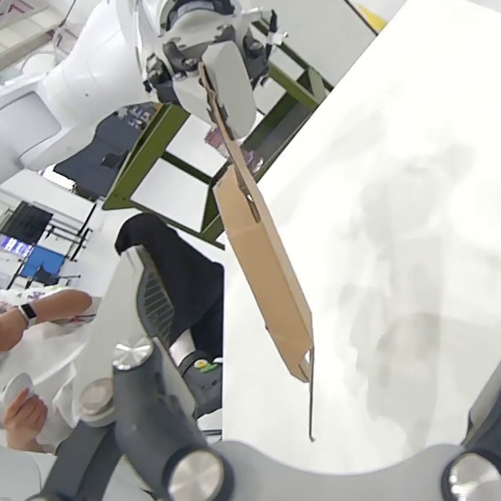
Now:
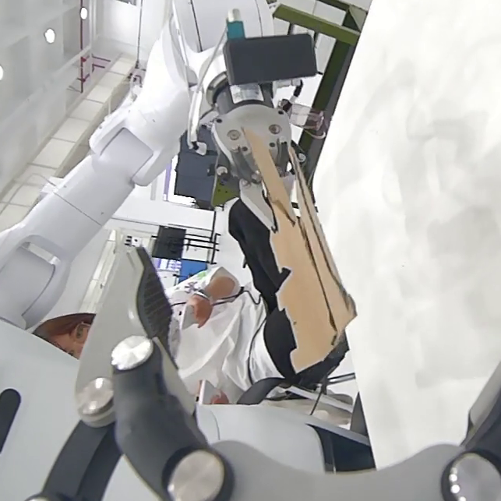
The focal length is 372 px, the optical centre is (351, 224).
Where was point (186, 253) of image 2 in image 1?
[44, 240]
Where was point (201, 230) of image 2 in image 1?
[71, 219]
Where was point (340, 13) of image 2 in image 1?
[298, 69]
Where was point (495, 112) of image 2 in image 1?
[432, 236]
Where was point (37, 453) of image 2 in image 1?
out of view
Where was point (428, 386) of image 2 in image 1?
hidden
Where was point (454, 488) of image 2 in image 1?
on the gripper
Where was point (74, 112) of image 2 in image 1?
out of view
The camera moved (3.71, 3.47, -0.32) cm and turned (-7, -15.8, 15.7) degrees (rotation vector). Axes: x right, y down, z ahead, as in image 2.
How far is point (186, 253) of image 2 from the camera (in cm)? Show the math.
Match in image 1: (44, 240)
Lens distortion: too large to triangulate
Depth by eye ≈ 542.3 cm
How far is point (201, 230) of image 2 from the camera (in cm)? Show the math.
Match in image 1: (71, 219)
Lens distortion: too large to triangulate
Depth by eye ≈ 563.9 cm
